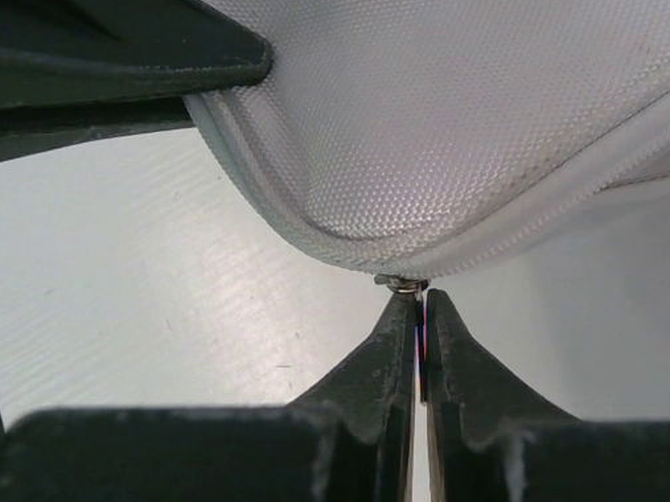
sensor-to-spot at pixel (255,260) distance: 23.9 centimeters
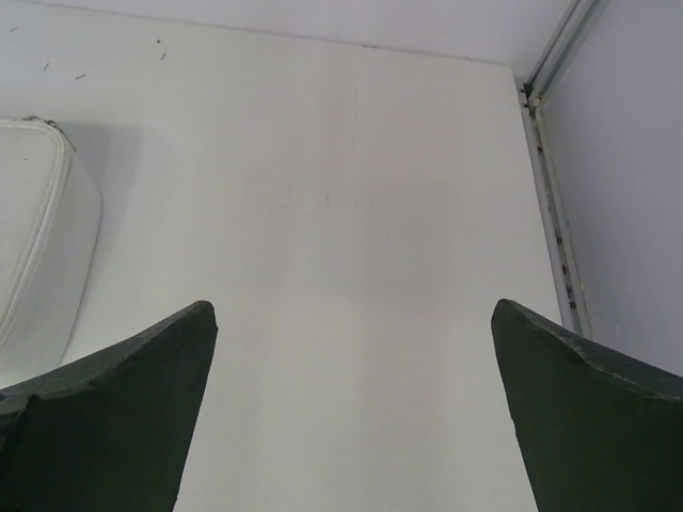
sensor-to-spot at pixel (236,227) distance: 47.0 centimeters
